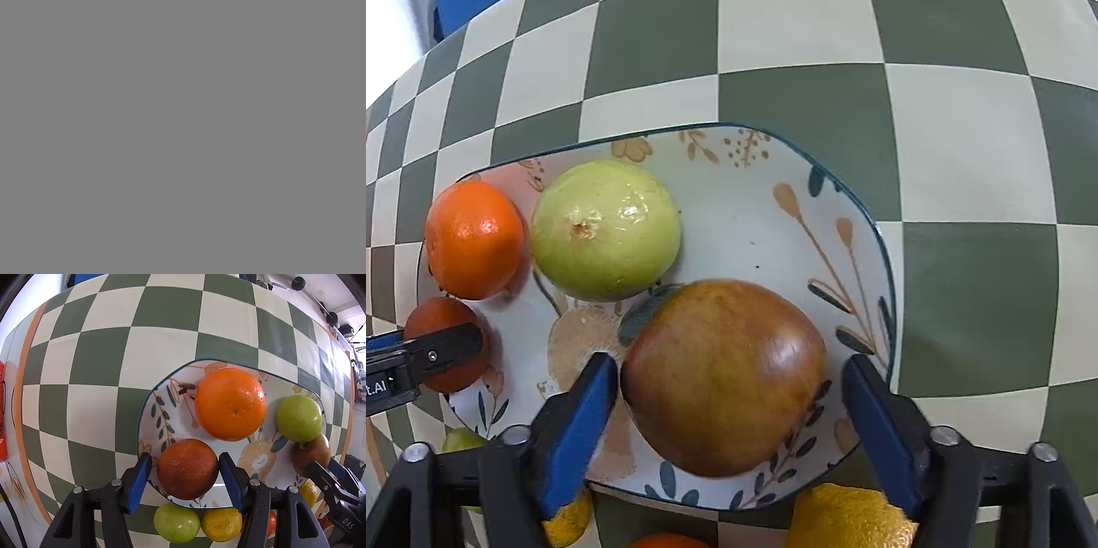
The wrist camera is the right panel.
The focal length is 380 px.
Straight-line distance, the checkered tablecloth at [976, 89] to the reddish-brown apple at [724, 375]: sixteen centimetres.
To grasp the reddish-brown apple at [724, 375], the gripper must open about five centimetres.
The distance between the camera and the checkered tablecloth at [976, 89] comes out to thirteen centimetres.
